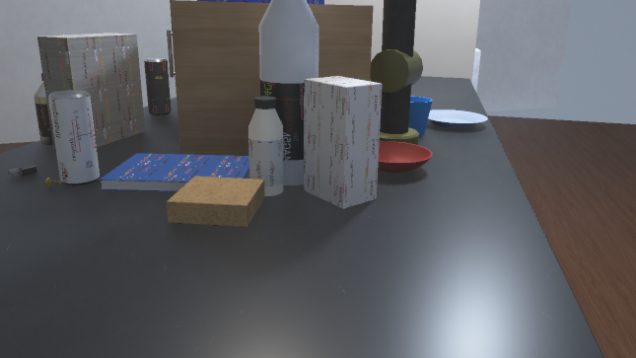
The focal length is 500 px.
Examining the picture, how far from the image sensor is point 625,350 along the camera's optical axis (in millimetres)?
1622

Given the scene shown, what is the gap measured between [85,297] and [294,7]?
0.449 meters

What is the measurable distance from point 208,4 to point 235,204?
1.222 feet

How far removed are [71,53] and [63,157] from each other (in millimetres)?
230

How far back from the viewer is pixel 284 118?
2.371ft

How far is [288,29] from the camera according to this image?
0.681 meters

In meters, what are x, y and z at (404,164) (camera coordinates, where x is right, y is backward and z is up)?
(0.139, -0.782, 0.024)

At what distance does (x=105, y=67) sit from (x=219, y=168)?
342 millimetres

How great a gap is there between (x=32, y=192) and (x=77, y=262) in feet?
0.833

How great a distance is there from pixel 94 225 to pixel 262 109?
256 millimetres

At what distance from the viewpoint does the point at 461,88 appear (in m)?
1.751

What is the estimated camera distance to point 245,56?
828mm

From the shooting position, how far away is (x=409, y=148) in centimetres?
88.8

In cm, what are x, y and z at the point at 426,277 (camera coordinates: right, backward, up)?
(11.0, -50.1, -9.9)

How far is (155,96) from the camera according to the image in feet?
3.967

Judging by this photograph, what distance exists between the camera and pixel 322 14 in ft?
2.694

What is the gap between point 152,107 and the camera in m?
1.220

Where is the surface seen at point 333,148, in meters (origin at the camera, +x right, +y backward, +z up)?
(0.022, -0.659, 0.041)
